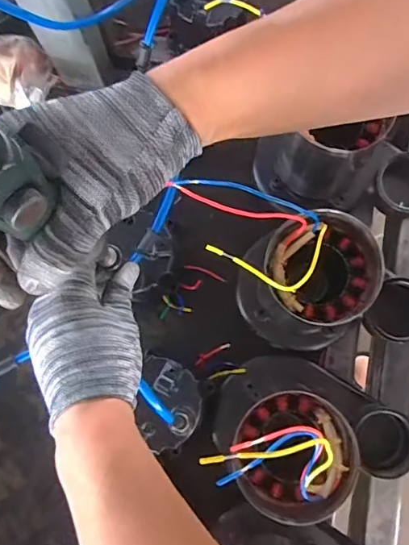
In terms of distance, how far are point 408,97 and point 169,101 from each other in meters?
0.138

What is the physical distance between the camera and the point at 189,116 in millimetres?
256

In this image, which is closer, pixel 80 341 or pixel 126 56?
pixel 80 341

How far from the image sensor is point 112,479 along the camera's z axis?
0.954 ft

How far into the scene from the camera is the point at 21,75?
0.526 metres

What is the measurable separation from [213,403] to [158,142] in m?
0.350

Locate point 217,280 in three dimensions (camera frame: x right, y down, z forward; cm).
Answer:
(1.5, 0.9, 54.7)

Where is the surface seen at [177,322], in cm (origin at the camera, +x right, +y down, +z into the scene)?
(-3.1, 5.7, 55.7)

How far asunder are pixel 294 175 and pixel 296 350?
19.2 cm

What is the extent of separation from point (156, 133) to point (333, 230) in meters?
0.226

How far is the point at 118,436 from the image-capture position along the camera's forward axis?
32.2cm

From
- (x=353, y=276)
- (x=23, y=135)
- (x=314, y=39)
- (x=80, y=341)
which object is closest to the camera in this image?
(x=23, y=135)

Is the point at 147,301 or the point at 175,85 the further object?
the point at 147,301

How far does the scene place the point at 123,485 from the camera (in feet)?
0.948

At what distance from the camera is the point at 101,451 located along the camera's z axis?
30.6 centimetres

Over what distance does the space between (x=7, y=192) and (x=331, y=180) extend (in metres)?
0.396

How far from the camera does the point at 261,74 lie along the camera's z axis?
0.253 m

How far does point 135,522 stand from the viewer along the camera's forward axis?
27.3 cm

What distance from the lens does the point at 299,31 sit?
0.245 m

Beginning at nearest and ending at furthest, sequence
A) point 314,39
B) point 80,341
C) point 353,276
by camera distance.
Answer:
point 314,39 < point 80,341 < point 353,276

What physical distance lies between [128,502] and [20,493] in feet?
1.006

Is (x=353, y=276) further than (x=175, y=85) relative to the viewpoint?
Yes

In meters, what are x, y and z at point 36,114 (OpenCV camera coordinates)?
(-0.085, -0.080, 0.243)
